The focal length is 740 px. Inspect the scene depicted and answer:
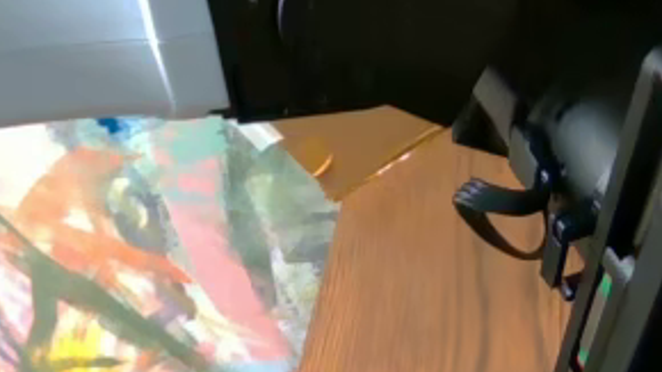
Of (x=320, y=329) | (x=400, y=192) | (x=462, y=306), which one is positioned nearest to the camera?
(x=462, y=306)

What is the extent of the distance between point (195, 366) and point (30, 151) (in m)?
0.439

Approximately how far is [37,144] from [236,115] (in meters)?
0.864

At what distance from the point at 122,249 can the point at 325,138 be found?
38.3 cm

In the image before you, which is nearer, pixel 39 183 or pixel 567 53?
pixel 567 53

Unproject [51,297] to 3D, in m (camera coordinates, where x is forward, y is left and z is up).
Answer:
(1.159, 0.452, -0.181)

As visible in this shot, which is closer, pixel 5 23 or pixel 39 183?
pixel 5 23

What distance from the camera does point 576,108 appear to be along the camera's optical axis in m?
0.183

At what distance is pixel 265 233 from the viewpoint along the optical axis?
0.997 metres

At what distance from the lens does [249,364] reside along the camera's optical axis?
1.159 m

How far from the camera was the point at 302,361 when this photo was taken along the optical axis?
69.4 cm

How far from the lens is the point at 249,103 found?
19.6 centimetres

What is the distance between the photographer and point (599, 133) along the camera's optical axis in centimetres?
17.2

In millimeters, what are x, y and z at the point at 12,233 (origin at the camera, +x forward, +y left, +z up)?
(1090, 483, -72)

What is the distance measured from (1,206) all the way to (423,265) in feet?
2.269

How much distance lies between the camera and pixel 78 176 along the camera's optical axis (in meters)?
0.998

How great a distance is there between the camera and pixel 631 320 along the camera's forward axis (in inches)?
5.61

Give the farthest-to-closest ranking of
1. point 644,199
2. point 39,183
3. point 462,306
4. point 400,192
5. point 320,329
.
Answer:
point 39,183
point 400,192
point 320,329
point 462,306
point 644,199

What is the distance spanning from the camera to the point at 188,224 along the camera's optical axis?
1010 millimetres

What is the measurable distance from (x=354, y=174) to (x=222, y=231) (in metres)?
0.223

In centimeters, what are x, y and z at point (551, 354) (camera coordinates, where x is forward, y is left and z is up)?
(47.3, -14.0, -10.8)

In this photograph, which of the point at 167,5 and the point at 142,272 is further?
the point at 142,272

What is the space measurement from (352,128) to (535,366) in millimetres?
437
